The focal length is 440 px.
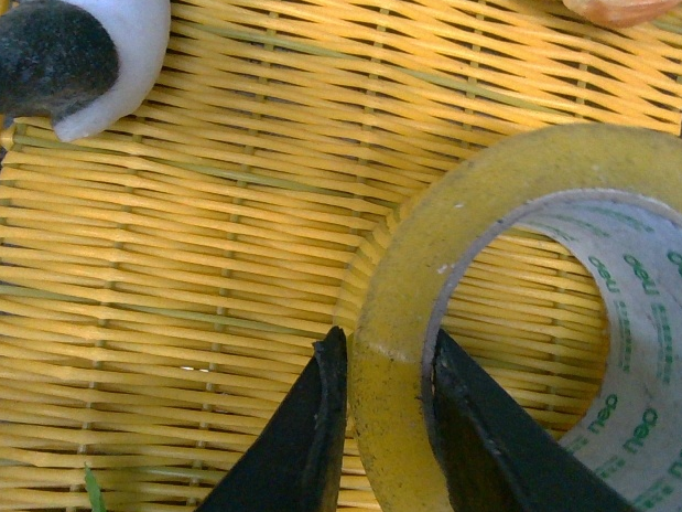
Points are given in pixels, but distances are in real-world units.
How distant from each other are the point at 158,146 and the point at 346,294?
7.3 cm

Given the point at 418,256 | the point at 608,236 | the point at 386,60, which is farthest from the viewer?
the point at 386,60

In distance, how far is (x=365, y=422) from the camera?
0.289ft

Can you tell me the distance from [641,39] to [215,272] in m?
0.167

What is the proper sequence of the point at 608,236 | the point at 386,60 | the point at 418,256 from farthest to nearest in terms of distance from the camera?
the point at 386,60, the point at 608,236, the point at 418,256

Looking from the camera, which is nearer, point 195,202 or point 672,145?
point 672,145

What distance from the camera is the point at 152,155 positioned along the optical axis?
0.431 feet

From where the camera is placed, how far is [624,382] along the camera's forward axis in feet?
0.451

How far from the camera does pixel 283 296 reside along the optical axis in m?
0.135

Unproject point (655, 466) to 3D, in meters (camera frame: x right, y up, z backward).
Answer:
(0.085, -0.057, -0.116)

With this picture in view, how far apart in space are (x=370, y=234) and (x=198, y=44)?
79 millimetres

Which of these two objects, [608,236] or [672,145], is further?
[608,236]

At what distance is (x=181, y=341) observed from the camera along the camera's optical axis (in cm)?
13.1

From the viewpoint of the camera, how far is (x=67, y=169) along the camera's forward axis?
128mm

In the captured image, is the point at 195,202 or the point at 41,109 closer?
the point at 41,109

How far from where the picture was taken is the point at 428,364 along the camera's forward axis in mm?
87

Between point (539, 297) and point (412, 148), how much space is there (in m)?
0.064

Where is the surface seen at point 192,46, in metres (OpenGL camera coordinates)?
(-0.045, 0.064, -0.135)

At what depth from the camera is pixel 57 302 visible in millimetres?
125

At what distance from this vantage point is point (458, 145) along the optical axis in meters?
0.146

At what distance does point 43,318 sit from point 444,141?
0.133m

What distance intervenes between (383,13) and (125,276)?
0.116 m

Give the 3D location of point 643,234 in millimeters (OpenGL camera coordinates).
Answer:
(75, 5, -108)
